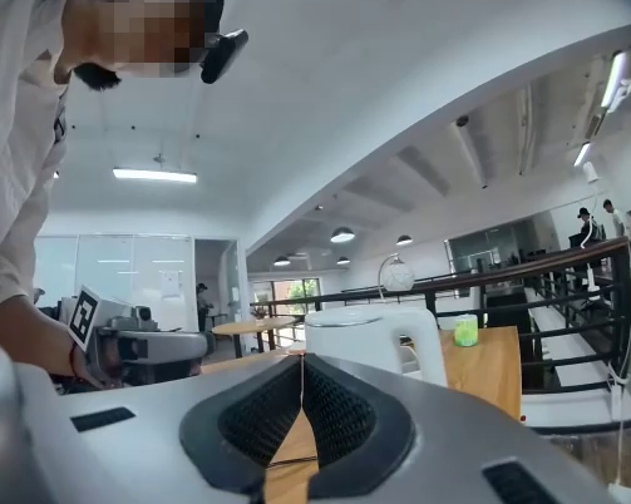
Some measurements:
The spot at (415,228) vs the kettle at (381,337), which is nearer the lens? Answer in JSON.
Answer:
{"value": "kettle at (381,337)"}
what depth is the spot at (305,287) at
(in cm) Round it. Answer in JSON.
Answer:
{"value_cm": 662}
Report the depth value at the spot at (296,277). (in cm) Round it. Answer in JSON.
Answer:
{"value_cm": 644}
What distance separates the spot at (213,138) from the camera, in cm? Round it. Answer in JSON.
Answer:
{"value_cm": 282}
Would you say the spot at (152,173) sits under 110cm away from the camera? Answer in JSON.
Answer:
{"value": false}
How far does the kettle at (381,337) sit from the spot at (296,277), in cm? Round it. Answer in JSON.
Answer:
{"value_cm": 632}
